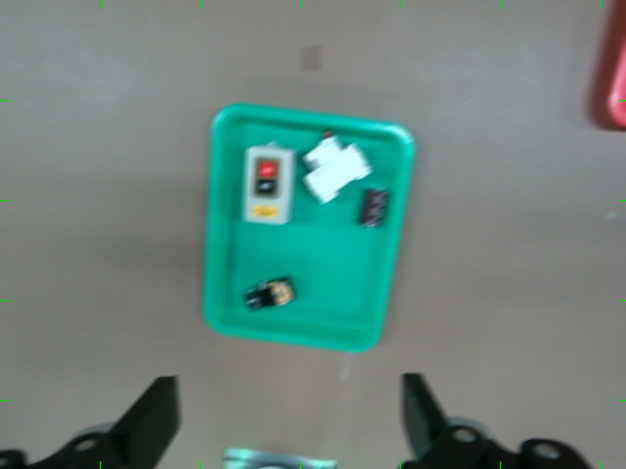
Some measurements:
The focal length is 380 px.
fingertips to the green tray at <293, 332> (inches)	16.6
